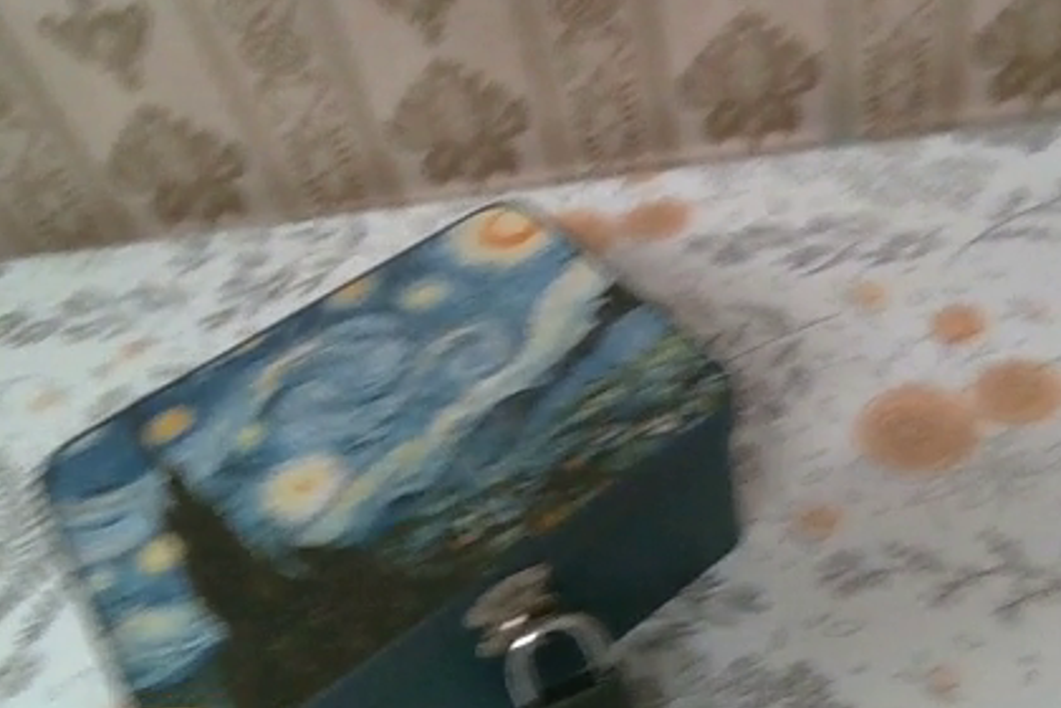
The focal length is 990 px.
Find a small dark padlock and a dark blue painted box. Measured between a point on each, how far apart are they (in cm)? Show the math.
Small dark padlock: at (569, 691), depth ≈ 27.3 cm
Dark blue painted box: at (392, 501), depth ≈ 26.2 cm
Difference in the image plane ≈ 7.1 cm
Depth difference = 27.3 − 26.2 = 1.1 cm
Total distance = √(difference in the image plane² + depth difference²) = √(7.1² + 1.1²) = 7.2 cm
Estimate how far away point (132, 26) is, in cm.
42.7
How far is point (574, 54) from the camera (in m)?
0.451
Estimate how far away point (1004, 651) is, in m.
0.293
